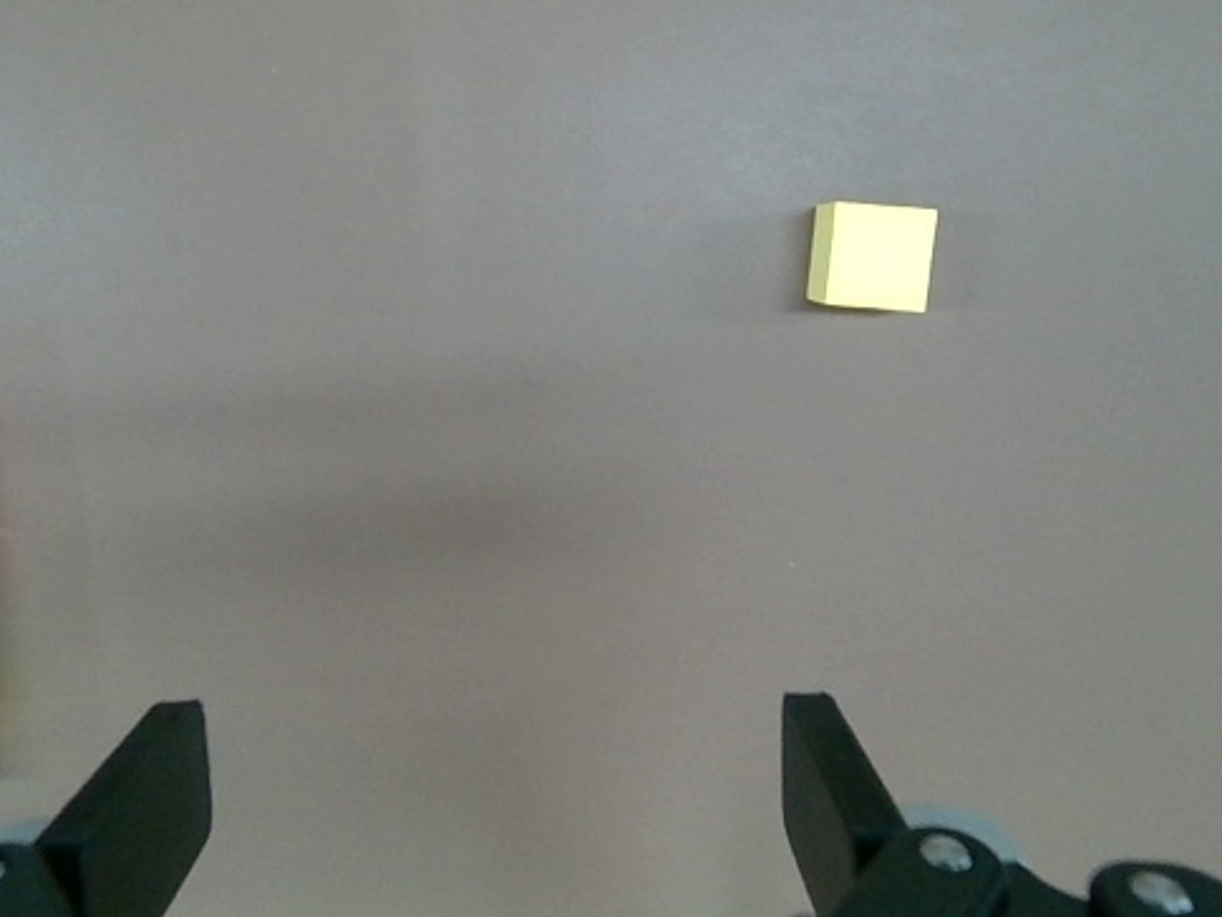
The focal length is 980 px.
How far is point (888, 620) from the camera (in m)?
0.673
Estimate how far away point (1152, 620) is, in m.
0.661
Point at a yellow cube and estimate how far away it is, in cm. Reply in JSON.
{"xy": [870, 248], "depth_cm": 58.6}
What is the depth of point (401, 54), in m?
0.644
